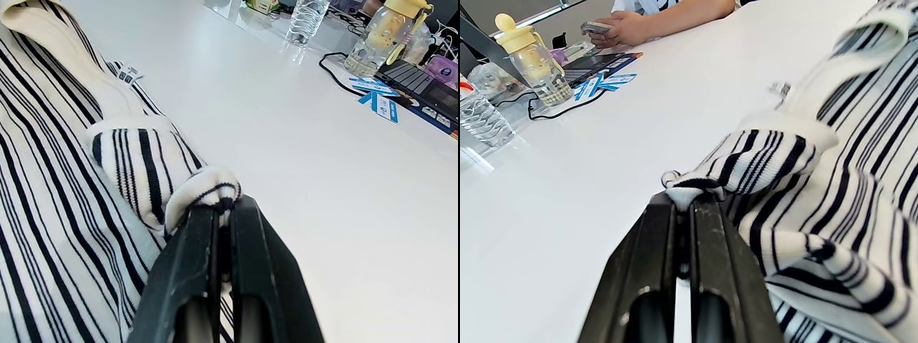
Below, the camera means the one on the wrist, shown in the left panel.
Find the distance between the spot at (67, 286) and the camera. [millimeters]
125 mm.
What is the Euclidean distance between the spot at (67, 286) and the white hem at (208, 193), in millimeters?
113 mm.
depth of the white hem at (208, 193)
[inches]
3.0 in.
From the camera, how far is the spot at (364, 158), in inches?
12.3 in.
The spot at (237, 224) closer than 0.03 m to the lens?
No.
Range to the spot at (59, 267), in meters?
0.129 m.
